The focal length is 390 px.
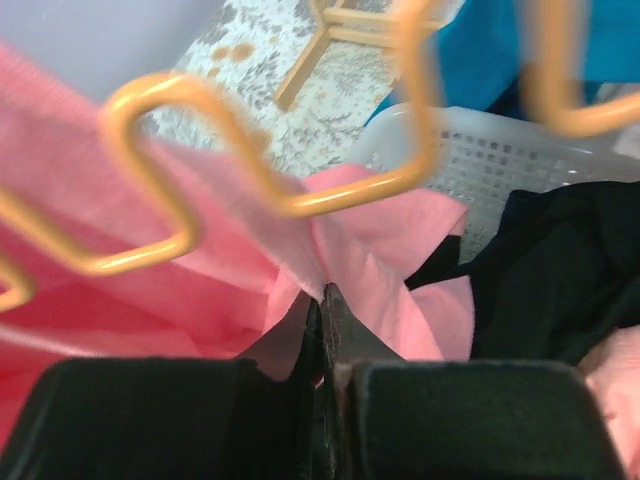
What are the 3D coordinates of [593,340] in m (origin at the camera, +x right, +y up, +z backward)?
(0.142, -0.051, -0.204)

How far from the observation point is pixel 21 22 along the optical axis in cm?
51.1

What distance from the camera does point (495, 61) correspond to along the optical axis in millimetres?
283

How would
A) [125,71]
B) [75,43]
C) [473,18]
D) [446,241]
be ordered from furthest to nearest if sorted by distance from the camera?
[125,71] → [75,43] → [446,241] → [473,18]

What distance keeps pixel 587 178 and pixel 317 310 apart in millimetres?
279

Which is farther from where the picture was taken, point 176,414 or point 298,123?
point 298,123

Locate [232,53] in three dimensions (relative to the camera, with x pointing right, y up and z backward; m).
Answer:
(-0.143, 0.300, -0.611)

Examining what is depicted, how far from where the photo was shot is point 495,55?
27.7 centimetres

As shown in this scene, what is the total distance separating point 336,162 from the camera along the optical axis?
0.475m

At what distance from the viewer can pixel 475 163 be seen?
0.348 meters

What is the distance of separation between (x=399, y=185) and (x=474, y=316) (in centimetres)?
20.3

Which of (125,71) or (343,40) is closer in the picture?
(343,40)

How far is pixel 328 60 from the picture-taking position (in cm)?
54.3

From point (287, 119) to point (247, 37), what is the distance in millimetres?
197

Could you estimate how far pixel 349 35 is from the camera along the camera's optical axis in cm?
52.9

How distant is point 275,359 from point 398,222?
0.279 metres

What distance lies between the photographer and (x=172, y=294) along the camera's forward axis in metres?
0.158
